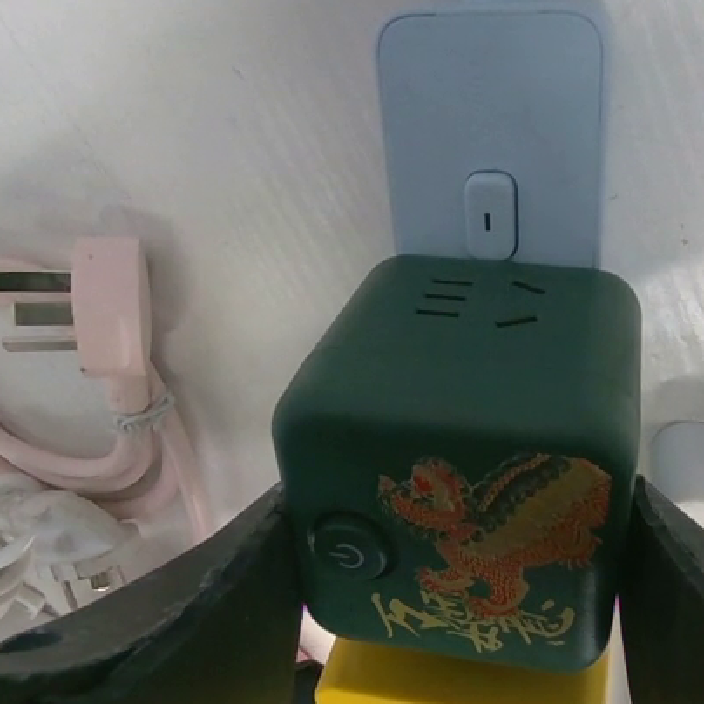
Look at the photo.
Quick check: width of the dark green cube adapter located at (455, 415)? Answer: I'd say 5.4 centimetres.
